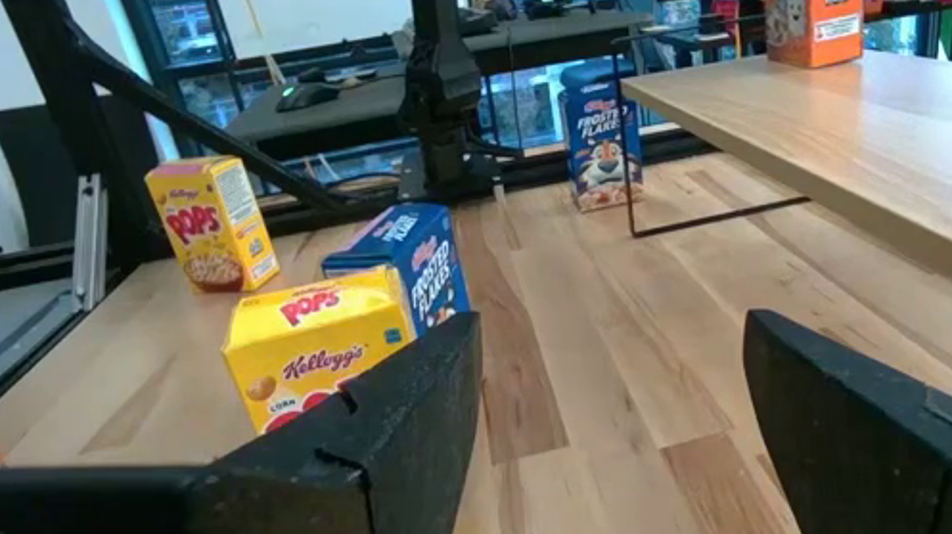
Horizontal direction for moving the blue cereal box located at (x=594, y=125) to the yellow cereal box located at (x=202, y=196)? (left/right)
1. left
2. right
1
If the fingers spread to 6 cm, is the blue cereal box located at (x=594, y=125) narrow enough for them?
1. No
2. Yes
1
